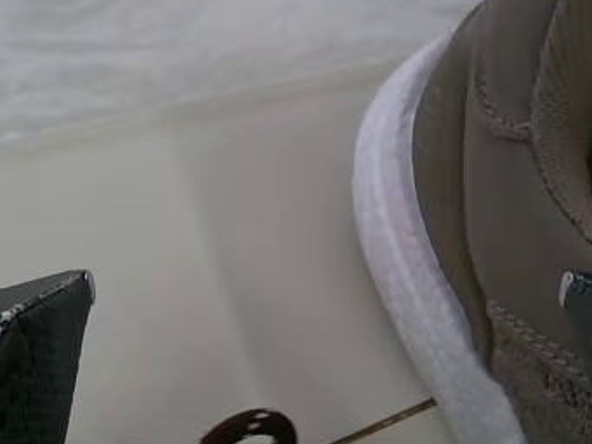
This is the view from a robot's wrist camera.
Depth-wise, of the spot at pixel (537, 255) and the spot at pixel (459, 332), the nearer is the spot at pixel (537, 255).
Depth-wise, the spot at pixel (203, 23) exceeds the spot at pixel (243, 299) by 1.8 inches.
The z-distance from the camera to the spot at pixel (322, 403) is 6.8 inches.
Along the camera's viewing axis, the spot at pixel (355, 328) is 7.1 inches out.
